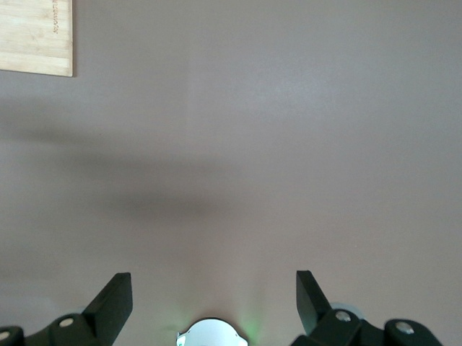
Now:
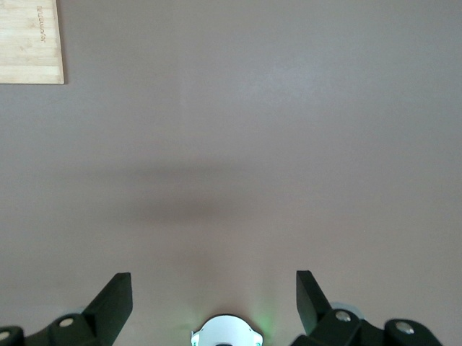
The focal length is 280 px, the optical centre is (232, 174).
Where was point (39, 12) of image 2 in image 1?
[54, 3]
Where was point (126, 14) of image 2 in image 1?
[141, 13]
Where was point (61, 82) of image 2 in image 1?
[70, 74]
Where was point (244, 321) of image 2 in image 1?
[230, 326]
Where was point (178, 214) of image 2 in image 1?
[175, 215]
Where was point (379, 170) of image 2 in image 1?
[374, 188]
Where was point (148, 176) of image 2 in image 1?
[148, 176]
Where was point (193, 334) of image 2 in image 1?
[179, 335]
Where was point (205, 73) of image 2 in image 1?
[214, 79]
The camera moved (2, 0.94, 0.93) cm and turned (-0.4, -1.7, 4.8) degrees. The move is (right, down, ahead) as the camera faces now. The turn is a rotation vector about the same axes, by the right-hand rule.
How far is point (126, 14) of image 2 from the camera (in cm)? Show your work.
Same point in image 1: (141, 13)
Lens distortion: small
Corrected for the turn = (141, 13) rotated by (0.4, 1.7, -4.8) degrees = (137, 20)
Disparity in x = 137 − 126 = 11 px
Pixels from centre = 137 − 232 = -95 px
Depth = (focal length × move right − pixels from centre × move ahead) ÷ disparity = (280 × 2 − (-95) × 0.93) ÷ 11 = (560 − (-88.35)) ÷ 11 = 648.35 ÷ 11 = 58.9 cm
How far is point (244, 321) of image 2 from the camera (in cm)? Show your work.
Same point in image 1: (230, 326)
Lens distortion: small
Corrected for the turn = (230, 326) rotated by (0.4, 1.7, -4.8) degrees = (251, 323)
Disparity in x = 251 − 244 = 7 px, too small to triangulate
Depth by eye ≈ 73.4 cm
